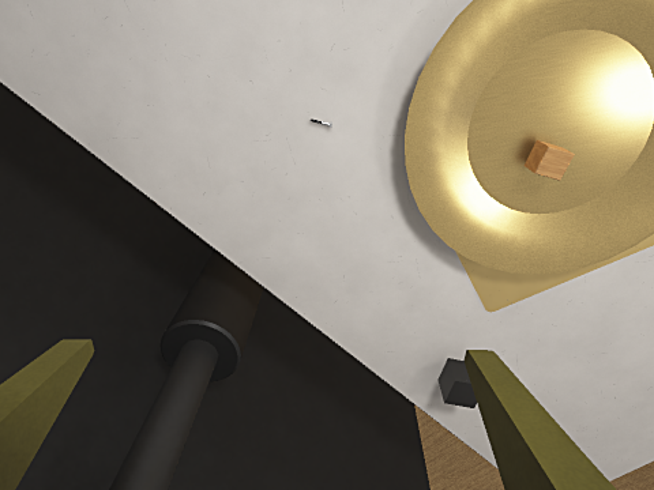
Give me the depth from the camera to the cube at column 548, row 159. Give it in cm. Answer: 33.9 centimeters.
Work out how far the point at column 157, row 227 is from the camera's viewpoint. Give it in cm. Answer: 71.2 centimeters.
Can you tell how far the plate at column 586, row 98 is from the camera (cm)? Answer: 33.8 centimeters.
